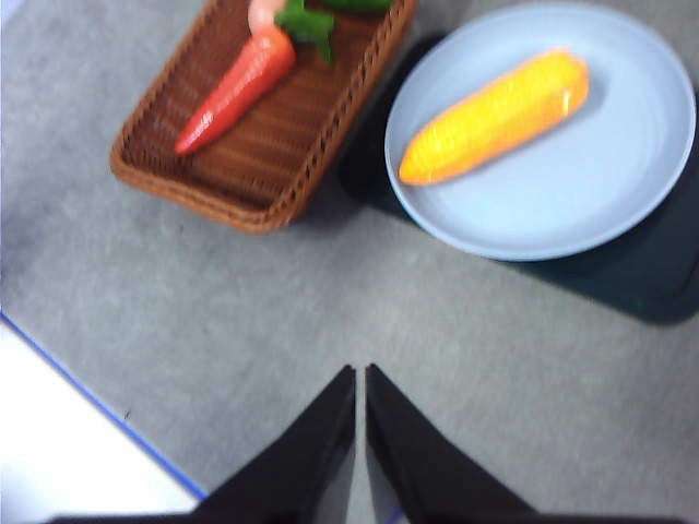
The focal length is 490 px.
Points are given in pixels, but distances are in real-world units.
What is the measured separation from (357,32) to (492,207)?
217 mm

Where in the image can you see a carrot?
[234,92]

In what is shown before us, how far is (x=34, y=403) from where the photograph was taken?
41.9 centimetres

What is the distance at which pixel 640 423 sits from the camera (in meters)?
0.28

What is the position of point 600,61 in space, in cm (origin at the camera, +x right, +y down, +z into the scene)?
(17.4, -14.3, 35.6)

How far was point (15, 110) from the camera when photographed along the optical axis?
59.6 centimetres

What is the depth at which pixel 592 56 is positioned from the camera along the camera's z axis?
35.9 centimetres

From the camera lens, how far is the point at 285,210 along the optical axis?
1.106 feet

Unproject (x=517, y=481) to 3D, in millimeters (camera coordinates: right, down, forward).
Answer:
(92, 129, 288)

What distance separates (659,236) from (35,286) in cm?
52.4

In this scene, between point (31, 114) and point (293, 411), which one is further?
point (31, 114)

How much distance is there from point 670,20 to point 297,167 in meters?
0.31

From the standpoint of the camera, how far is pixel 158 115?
0.43 metres

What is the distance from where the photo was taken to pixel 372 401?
98mm

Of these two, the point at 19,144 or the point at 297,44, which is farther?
the point at 19,144

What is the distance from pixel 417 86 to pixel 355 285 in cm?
16.1

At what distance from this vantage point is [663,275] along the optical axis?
30.2 centimetres

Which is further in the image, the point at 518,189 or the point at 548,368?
the point at 518,189
